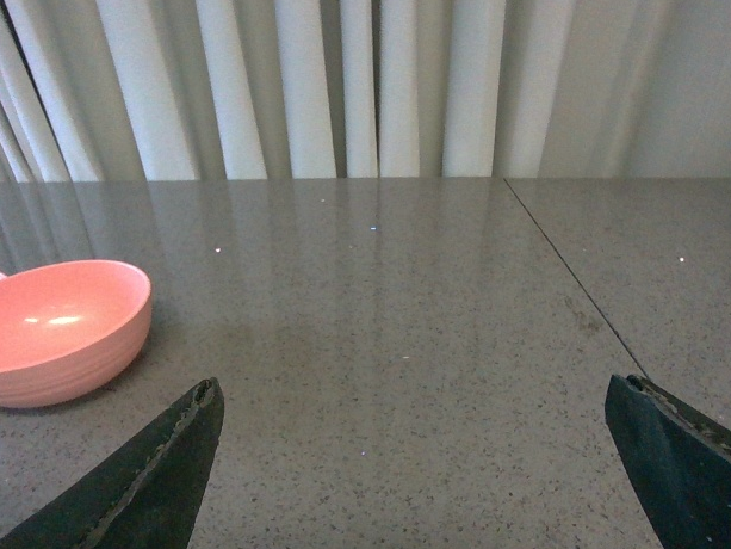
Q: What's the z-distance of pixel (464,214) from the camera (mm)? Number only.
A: 595
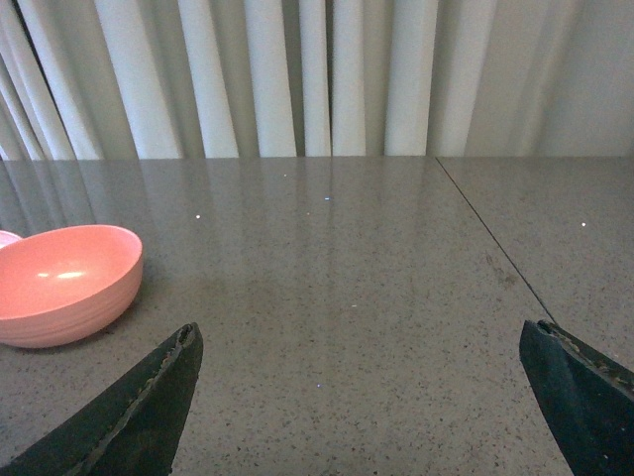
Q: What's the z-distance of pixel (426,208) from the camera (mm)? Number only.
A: 528
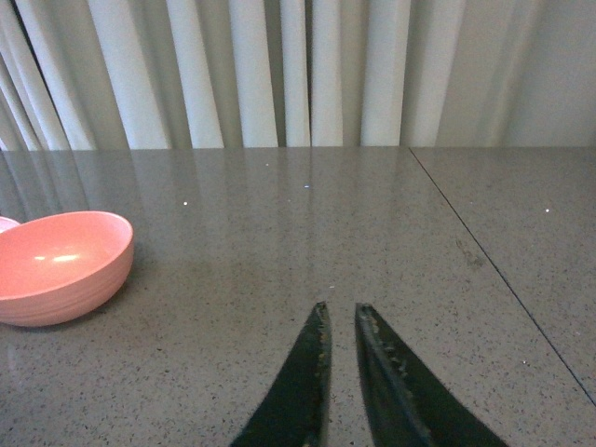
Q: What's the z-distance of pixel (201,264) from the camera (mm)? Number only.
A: 392
